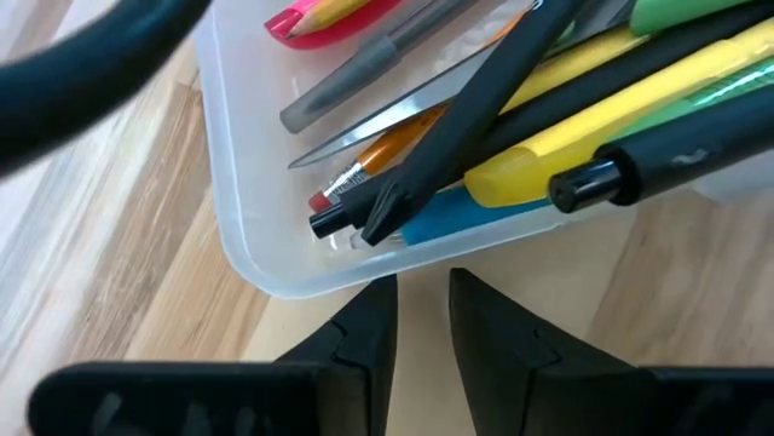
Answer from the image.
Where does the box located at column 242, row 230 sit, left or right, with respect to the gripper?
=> left
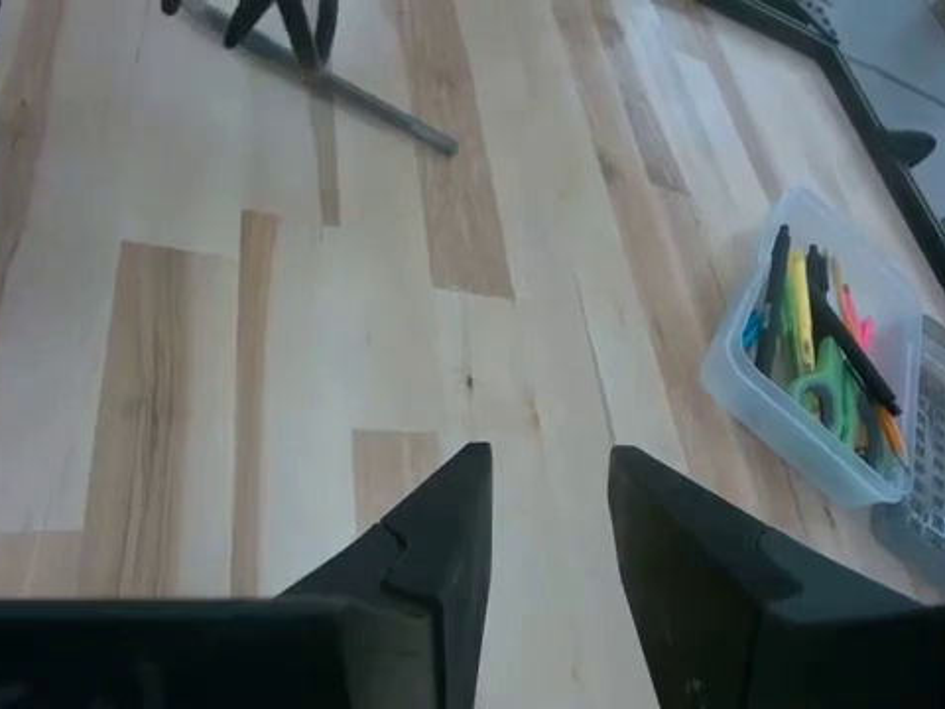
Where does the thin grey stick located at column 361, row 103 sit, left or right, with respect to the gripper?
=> left
